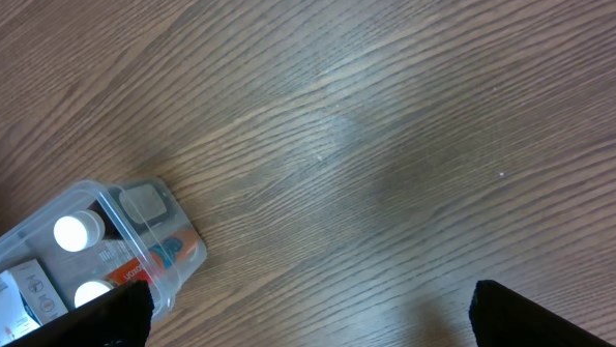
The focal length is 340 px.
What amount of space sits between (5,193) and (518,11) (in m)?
0.595

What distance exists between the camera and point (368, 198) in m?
0.339

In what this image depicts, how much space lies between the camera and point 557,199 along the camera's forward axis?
31.0 cm

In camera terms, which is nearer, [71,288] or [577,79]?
[577,79]

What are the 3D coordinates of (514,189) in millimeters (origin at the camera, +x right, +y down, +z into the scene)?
(194, 15, 315)

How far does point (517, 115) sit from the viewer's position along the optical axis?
303mm

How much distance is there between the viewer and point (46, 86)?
1.239 feet

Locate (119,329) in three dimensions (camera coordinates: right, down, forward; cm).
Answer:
(-4.6, 3.8, 8.1)

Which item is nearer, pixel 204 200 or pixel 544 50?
pixel 544 50

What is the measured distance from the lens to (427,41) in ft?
1.000

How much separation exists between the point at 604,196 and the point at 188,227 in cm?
40.8

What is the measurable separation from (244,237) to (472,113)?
0.262m

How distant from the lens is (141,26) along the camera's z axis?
1.138 ft

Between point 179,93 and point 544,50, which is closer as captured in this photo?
point 544,50

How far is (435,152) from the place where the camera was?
0.321 metres

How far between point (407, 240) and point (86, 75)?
38.9 centimetres

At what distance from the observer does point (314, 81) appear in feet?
1.075
